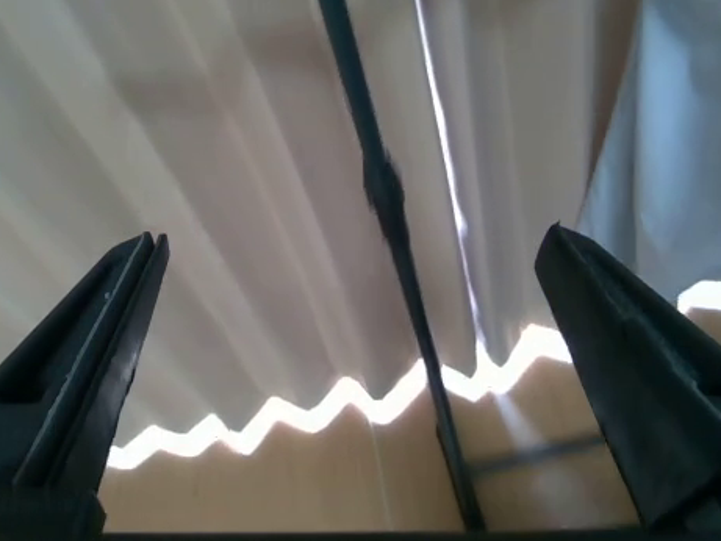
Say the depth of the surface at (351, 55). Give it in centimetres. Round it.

33 cm from the camera.

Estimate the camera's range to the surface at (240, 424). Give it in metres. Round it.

1.22 m, roughly.

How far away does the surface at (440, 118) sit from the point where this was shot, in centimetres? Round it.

It's 70 cm away.

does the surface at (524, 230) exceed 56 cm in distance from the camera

yes

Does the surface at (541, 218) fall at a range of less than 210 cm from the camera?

yes

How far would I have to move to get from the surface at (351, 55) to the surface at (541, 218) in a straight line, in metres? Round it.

The distance is about 0.64 m.

